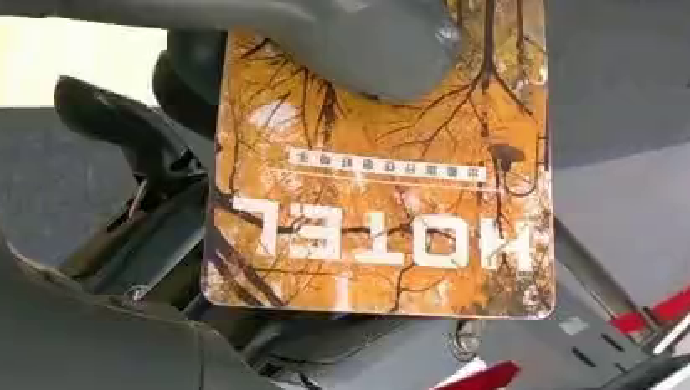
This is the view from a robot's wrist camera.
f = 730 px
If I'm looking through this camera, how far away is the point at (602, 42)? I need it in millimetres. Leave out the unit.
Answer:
2398
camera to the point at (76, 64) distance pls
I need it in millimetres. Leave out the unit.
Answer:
467
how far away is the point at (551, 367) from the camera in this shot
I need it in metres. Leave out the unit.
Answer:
1.258
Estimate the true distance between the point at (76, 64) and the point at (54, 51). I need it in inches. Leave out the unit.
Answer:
0.7
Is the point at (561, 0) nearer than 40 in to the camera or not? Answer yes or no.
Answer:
No.
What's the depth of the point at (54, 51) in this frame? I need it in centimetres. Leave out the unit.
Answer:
45.2
